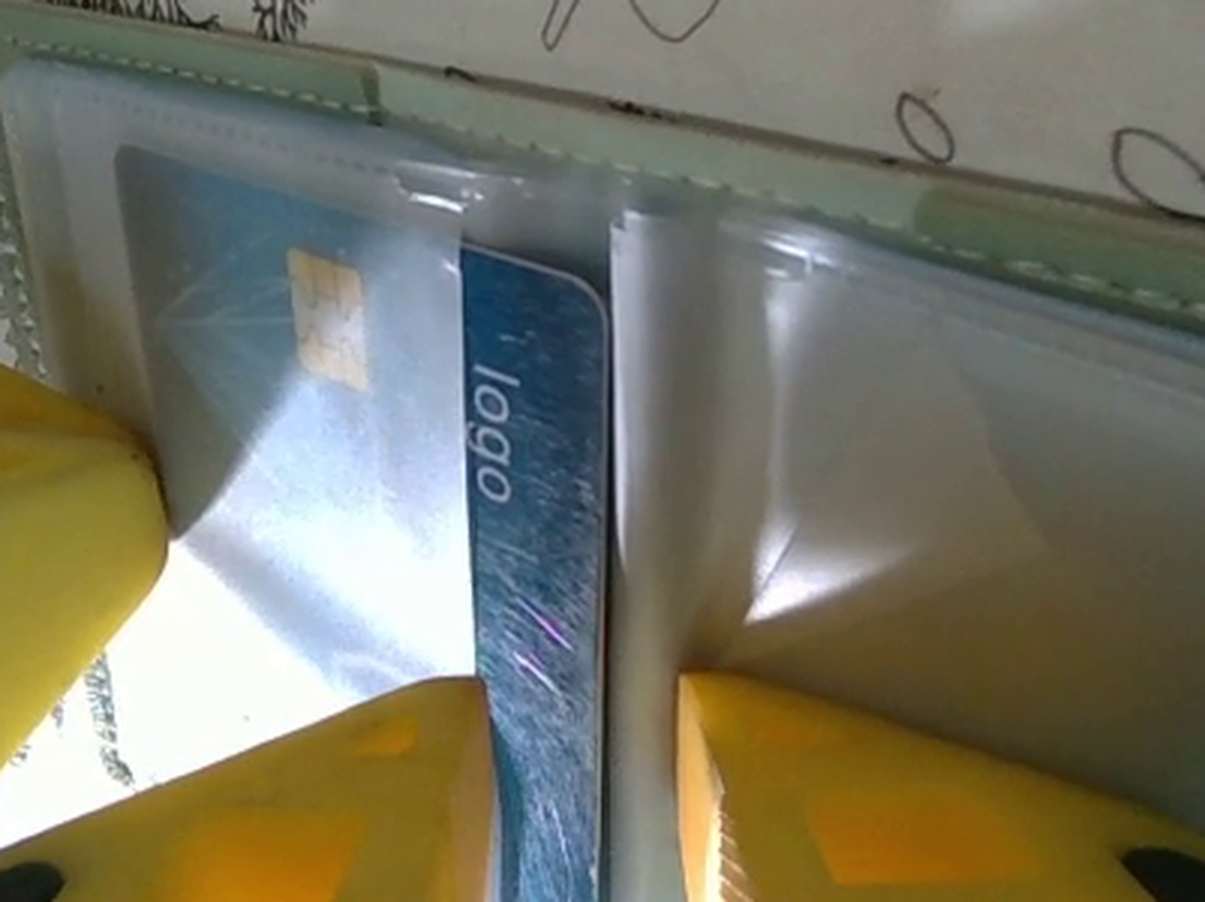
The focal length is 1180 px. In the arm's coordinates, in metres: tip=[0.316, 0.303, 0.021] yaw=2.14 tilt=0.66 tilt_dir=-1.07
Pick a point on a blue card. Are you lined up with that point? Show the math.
Blue card: pixel (533, 434)
Spot straight below the gripper: (597, 717)
Offset right in the picture ≈ -0.006 m
Offset up in the picture ≈ 0.024 m
Picture right, in the arm's axes = (cos(yaw), sin(yaw)) = (cos(2.14), sin(2.14)) = (-0.539, 0.842)
Picture up, in the arm's axes = (-sin(yaw), cos(yaw)) = (-0.842, -0.539)
Move = offset right * picture right + offset up * picture up = -0.006 * (-0.539, 0.842) + 0.024 * (-0.842, -0.539) = (-0.017, -0.018) m
Target = tip + move = (0.316, 0.303) + (-0.017, -0.018) = (0.299, 0.285) m
Distance to move = sqrt((-0.017)^2 + (-0.018)^2) = 0.025 m
Lined up (within 0.02 m)? 0.025 >= 0.02, so no
